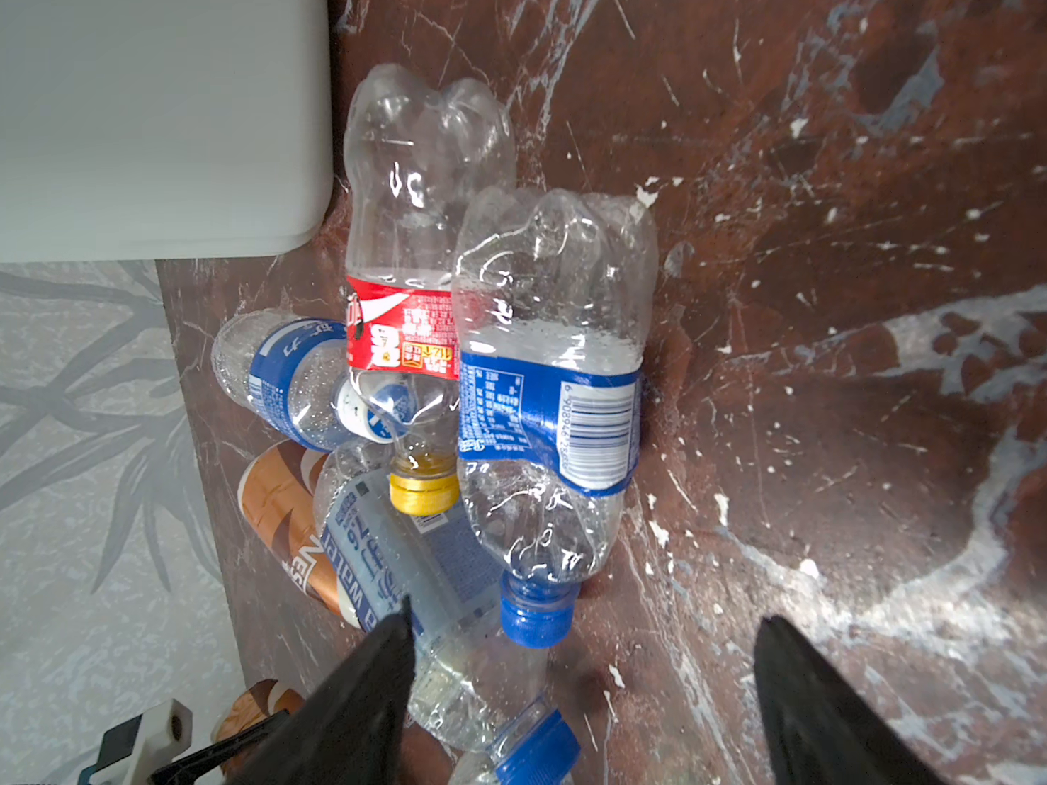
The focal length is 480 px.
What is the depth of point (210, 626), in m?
0.645
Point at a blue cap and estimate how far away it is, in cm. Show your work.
Location: (535, 603)
Edge pixels: (501, 608), (572, 618)
Size in the image = sqrt((572 - 501)**2 + (618 - 608)**2) = 72 px
True size ~ 2.7 cm
Distance from the camera = focal length * true size / size in the image = 480 * 2.7 / 72 = 18.0 cm
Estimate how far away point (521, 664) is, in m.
0.192
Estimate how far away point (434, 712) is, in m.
0.194
